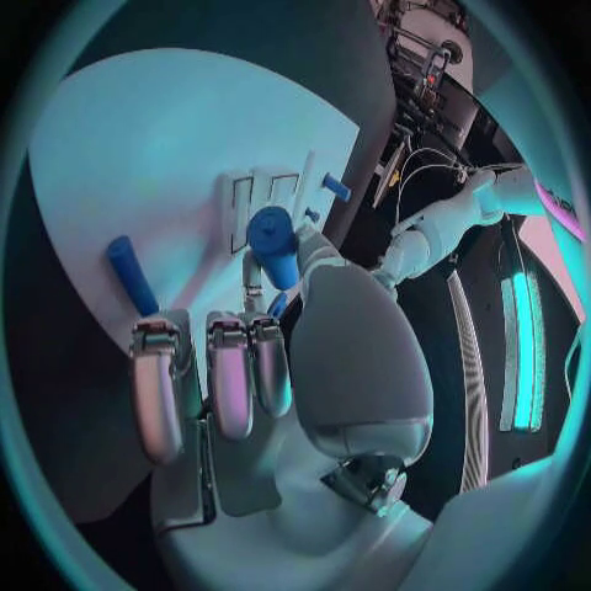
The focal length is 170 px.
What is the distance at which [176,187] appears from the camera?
7.9cm

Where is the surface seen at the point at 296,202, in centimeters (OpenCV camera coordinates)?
(0.5, -9.6, 20.2)

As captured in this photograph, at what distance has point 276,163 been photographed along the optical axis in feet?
0.456

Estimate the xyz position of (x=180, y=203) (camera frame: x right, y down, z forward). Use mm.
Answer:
(-72, -47, 86)

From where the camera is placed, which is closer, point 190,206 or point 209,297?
point 190,206

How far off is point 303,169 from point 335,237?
415mm

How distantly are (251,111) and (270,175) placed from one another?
44mm

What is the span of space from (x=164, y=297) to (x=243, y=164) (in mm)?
105

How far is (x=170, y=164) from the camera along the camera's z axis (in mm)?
68

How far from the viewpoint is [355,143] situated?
259mm

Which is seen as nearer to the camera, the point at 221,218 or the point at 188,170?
the point at 188,170

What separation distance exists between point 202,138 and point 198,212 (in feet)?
0.138

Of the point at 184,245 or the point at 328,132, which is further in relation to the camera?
the point at 328,132

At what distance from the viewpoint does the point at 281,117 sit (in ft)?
0.362

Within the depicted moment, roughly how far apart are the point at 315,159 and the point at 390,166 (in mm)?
1593

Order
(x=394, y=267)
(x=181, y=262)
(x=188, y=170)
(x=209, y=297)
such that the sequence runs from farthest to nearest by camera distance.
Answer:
1. (x=394, y=267)
2. (x=209, y=297)
3. (x=181, y=262)
4. (x=188, y=170)

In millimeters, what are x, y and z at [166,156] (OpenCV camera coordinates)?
(-70, -61, 63)

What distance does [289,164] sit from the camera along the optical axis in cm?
15.5

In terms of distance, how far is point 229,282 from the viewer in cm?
17.8

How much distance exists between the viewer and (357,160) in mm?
324

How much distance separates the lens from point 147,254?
0.265ft

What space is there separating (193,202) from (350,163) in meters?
0.324

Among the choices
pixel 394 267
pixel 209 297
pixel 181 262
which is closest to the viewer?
pixel 181 262
